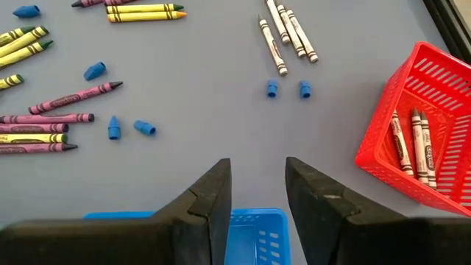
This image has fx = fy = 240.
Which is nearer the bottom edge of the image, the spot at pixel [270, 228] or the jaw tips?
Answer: The spot at pixel [270, 228].
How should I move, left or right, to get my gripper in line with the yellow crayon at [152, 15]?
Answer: Left.
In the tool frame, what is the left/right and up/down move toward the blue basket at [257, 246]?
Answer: 0.9 centimeters to the right / 12.2 centimeters down.
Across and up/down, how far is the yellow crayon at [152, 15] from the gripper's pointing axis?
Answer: 11.2 centimeters to the left / 8.6 centimeters up.
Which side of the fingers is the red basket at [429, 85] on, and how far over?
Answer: 21.4 centimeters to the right.
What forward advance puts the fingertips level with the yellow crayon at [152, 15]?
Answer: 22.0 centimeters.
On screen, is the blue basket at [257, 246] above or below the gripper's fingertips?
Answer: Below.
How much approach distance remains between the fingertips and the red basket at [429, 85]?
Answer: 18.2 centimeters.
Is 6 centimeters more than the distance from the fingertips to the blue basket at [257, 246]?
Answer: No.
